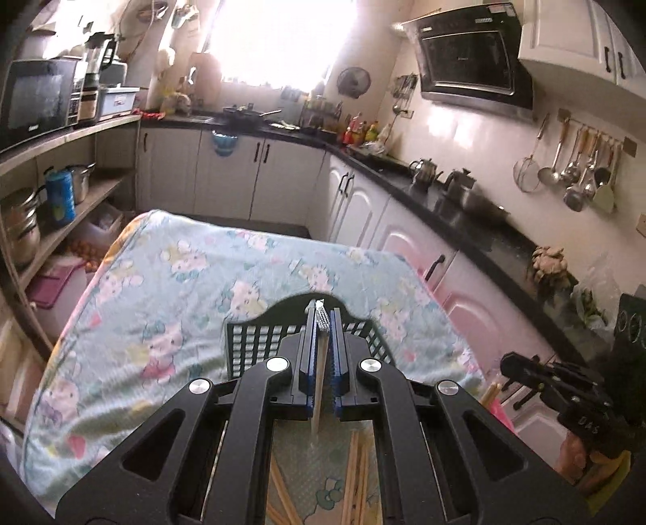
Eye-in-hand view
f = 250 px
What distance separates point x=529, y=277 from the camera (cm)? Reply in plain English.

From the viewpoint of this photo, point x=529, y=277 is 49.2 centimetres away.

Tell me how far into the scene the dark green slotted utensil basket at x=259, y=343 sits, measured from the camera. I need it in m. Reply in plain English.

From the lens, the dark green slotted utensil basket at x=259, y=343 is about 0.260 metres away.

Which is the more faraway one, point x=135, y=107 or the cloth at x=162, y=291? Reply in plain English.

Comparing point x=135, y=107 with the cloth at x=162, y=291, the object at greater depth is point x=135, y=107.

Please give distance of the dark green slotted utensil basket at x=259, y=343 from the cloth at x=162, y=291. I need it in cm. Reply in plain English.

A string stretched from the dark green slotted utensil basket at x=259, y=343 to the cloth at x=162, y=291 would measure 24.2 centimetres.

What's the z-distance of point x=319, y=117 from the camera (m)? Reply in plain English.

From where the picture was taken, point x=319, y=117 is about 1.805 metres away.

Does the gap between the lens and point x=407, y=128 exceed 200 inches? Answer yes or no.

no

